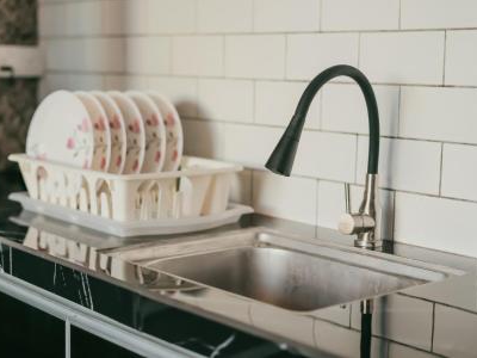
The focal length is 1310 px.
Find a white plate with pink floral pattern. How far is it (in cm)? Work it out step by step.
Pixel: (131, 133)
Endpoints: (123, 93), (137, 172)
Apparent span = √((137 − 123)² + (172 − 93)²) = 80 px
Real span ≈ 16.6 cm
Depth = focal length × real span / apparent span = 1310 × 16.6 / 80 = 271.8 cm
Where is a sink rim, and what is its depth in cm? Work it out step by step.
Pixel: (287, 244)
Endpoints: (113, 253), (464, 272)
Apparent span = √((464 − 113)² + (272 − 253)²) = 352 px
Real span ≈ 64.0 cm
Depth = focal length × real span / apparent span = 1310 × 64.0 / 352 = 238.2 cm
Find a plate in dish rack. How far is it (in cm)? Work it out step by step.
Pixel: (152, 133)
Endpoints: (144, 93), (158, 171)
Apparent span = √((158 − 144)² + (171 − 93)²) = 79 px
Real span ≈ 16.4 cm
Depth = focal length × real span / apparent span = 1310 × 16.4 / 79 = 271.9 cm
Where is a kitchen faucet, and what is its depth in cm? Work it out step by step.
Pixel: (370, 191)
Endpoints: (315, 79), (367, 246)
Apparent span = √((367 − 315)² + (246 − 79)²) = 175 px
Real span ≈ 31.1 cm
Depth = focal length × real span / apparent span = 1310 × 31.1 / 175 = 232.8 cm
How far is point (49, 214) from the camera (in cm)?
262.5
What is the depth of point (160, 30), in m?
2.936
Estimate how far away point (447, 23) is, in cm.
232.0
